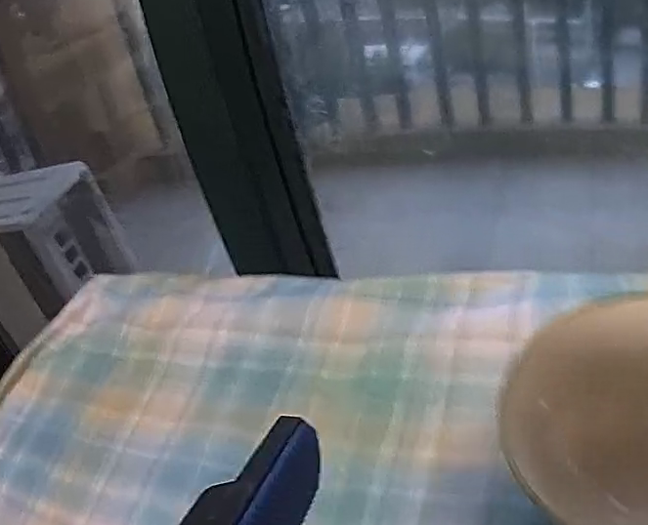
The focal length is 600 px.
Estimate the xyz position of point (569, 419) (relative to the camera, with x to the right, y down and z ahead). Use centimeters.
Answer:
(9.7, 6.5, 22.4)

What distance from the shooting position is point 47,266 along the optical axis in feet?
4.59

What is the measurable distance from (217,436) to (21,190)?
1.44 m

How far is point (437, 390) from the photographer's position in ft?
1.02

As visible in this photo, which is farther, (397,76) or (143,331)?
(397,76)

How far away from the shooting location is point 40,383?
1.361 feet

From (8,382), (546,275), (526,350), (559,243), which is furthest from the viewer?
(559,243)

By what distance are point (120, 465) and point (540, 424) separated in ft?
0.81

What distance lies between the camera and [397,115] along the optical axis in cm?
53.4

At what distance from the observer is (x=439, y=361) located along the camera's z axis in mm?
327

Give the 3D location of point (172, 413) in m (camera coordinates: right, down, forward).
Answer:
(-0.097, 0.090, 0.355)

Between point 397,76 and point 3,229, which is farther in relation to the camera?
point 3,229

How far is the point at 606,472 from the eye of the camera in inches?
8.40

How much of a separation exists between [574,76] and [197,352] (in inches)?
14.10

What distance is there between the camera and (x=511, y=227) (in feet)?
1.86

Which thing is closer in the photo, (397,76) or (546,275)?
(546,275)

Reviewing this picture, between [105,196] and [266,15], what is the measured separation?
1001 mm

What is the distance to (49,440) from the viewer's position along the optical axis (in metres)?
0.37

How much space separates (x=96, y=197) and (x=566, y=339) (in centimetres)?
138.8

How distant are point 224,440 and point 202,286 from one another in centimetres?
14.6

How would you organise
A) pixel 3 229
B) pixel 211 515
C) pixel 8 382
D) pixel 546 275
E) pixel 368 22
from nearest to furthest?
pixel 211 515, pixel 546 275, pixel 8 382, pixel 368 22, pixel 3 229

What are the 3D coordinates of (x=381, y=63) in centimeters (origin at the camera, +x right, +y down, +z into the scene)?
(4.4, -17.3, 50.5)

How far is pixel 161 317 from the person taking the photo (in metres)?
0.43
